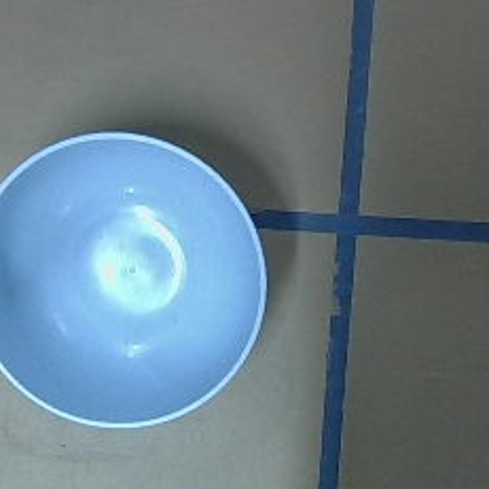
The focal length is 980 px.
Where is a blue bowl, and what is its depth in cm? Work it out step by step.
Pixel: (115, 267)
Edges: (117, 134), (117, 426)
Span in the image = 426 − 134 = 292 px
Actual span ≈ 13.5 cm
Depth = focal length × actual span ÷ span in the image = 980 × 13.5 ÷ 292 = 45.3 cm
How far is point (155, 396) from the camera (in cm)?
47.0
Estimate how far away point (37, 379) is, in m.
0.46
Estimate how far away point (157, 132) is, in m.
0.49
